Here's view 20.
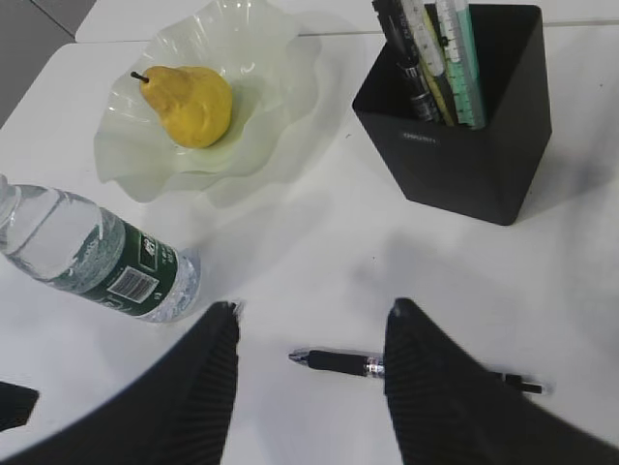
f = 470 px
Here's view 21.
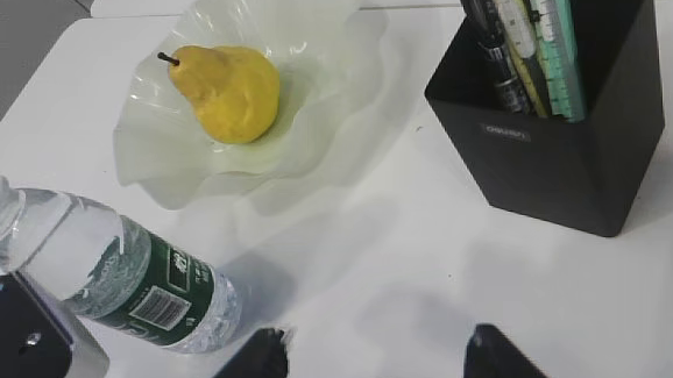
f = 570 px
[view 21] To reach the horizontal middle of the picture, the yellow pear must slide right.
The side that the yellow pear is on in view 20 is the left.
